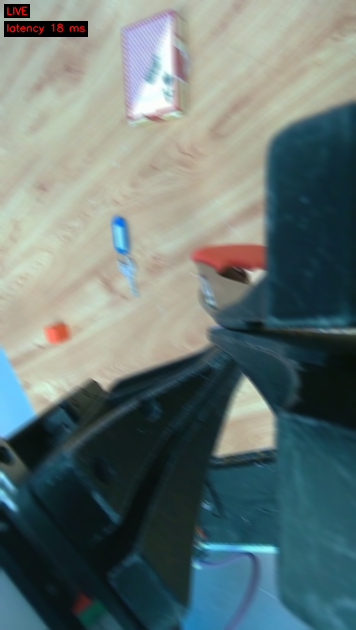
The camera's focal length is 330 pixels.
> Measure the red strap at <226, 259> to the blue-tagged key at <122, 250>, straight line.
28.4 cm
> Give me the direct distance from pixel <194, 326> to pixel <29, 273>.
31.4 cm
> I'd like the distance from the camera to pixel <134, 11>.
36.2 cm
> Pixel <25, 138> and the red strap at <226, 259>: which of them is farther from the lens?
pixel <25, 138>
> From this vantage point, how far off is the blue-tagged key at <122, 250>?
44.5 cm
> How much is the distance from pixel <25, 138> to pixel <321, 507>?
58.6 cm
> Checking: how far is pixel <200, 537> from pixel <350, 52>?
62.4 cm
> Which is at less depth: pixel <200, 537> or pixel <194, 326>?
pixel <194, 326>
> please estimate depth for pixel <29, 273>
55.6 cm
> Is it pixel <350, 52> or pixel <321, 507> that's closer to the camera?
pixel <321, 507>
